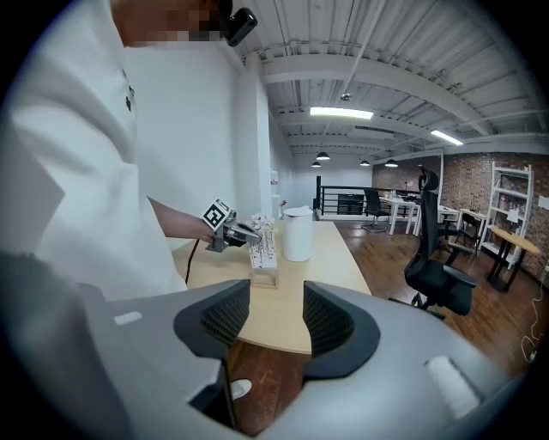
depth from camera for the point at [311, 329]
I need it in meters. Just the number.
0.088
What's the range from the camera to the card near [262, 243], in meters? Just the number.
0.408
depth from camera for the point at [376, 267]
I need it in meters. Just the number.
1.455
How much distance separates the camera from the point at [245, 314], in meters? Just the number.
0.099
Give the depth of the point at [198, 140] relative to the camera. I need it in meters. Just the number.
0.807
How far off is the point at [356, 124] from whoever took this picture, in meters? Just the number.
2.687
